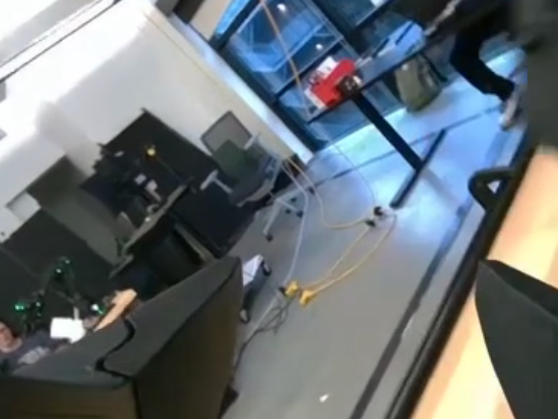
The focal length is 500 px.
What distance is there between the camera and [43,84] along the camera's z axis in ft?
14.378

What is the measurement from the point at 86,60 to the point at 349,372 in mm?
3706

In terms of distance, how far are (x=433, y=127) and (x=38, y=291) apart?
2.921 metres

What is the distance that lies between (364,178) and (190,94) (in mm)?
1979

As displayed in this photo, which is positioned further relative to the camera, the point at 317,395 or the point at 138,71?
the point at 138,71

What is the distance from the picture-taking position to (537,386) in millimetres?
80

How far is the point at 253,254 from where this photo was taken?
4589 mm

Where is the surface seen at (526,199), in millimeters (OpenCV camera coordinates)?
(344, -14, 664)

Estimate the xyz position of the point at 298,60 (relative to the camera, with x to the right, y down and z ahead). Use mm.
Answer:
(190, -1399, 4595)

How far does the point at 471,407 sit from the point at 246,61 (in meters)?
4.783

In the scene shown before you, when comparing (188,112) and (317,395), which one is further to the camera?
(188,112)

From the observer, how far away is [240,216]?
483.1 cm

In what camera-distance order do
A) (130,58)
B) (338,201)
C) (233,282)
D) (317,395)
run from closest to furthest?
(233,282) → (317,395) → (338,201) → (130,58)

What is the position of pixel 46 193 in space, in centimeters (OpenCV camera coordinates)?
(-193.5, -13.8, 425.6)

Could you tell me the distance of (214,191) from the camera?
473.4 centimetres

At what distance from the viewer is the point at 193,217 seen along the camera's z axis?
3.880 meters

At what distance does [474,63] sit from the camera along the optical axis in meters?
2.718

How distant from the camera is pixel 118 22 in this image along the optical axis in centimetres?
463.5

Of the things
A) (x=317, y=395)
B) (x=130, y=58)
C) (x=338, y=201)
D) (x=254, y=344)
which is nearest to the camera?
(x=317, y=395)

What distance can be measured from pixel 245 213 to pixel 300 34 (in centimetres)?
175.5

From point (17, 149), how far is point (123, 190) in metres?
1.304

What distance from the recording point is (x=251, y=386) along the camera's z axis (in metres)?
2.895
